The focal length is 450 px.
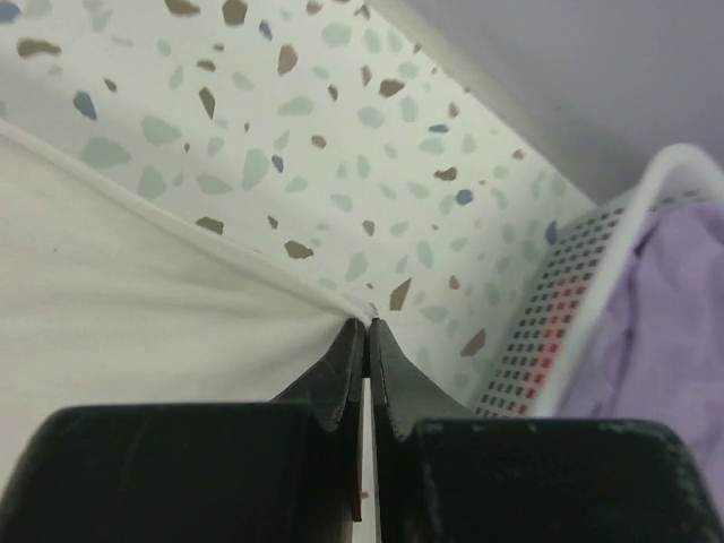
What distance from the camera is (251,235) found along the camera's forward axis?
278mm

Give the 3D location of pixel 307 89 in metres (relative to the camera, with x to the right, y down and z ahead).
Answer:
(-0.042, -0.124, 0.292)

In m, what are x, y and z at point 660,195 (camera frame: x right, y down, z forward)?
(0.196, -0.057, 0.299)

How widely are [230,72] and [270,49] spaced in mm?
32

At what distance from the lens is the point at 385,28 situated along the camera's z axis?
0.313 meters

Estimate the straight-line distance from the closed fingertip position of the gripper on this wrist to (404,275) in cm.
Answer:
17.2

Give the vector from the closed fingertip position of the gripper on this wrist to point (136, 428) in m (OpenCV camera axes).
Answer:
(-0.016, -0.007, -0.117)

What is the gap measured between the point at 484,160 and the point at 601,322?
15.2 centimetres

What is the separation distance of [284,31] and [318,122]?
0.201 ft

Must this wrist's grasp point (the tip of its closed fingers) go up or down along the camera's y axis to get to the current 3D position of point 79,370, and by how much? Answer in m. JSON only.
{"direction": "down", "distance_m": 0.033}

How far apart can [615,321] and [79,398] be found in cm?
31.3

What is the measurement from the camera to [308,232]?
11.49 inches

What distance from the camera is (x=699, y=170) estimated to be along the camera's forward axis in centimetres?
28.3

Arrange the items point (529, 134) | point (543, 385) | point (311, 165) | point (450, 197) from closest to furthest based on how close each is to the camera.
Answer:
point (543, 385) → point (311, 165) → point (450, 197) → point (529, 134)

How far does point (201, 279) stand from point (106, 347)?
6.3 cm

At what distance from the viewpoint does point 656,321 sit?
0.883ft

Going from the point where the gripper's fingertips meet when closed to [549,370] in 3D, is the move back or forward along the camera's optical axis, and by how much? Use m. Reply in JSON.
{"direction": "forward", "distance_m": 0.090}

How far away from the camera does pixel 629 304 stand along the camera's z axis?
27.5 centimetres

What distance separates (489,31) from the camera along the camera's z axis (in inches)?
12.61

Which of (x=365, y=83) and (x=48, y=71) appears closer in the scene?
(x=48, y=71)

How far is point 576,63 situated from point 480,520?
354mm

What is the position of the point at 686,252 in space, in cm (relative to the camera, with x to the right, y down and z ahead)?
(20.6, -1.7, 28.8)

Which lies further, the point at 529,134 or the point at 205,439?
the point at 529,134

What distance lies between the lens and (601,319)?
0.246 m

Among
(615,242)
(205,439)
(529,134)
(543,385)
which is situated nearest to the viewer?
(205,439)

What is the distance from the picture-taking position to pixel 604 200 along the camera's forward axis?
392mm

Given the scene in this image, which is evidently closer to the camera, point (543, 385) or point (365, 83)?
point (543, 385)
